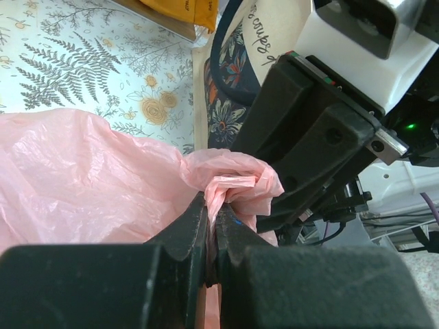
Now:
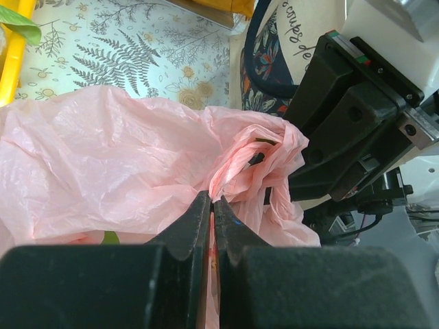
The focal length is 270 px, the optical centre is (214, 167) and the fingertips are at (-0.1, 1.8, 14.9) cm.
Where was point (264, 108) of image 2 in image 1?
[233, 118]
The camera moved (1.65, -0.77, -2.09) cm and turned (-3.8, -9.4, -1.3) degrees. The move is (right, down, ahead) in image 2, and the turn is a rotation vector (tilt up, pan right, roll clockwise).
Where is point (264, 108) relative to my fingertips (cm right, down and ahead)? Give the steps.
Match in image 1: (233, 118)
Lens distortion: small
Corrected for the turn = (233, 118) rotated by (3.8, 9.4, 1.3) degrees = (280, 99)
Parallax in x = 280 - 264 = 16 px
Pixels from centre = 280 - 214 = 66 px
Depth = (focal length * move right - pixels from centre * move ahead) / parallax = (270 * 1.65 - 66 * (-2.09)) / 16 = (445.5 - (-137.94)) / 16 = 583.44 / 16 = 36.5 cm
Right of the camera = (x - centre x) * depth / focal length = (264 - 214) * 36.5 / 270 = 6.8 cm
Down from the camera = (y - centre y) * depth / focal length = (108 - 167) * 36.5 / 270 = -8.0 cm
From the fingertips = (right, down, depth) - fingertips = (6.8, -8.0, 36.5) - (-0.1, 1.8, 14.9) = (6.9, -9.8, 21.6) cm
If I closed now, would that point be between the fingertips? no
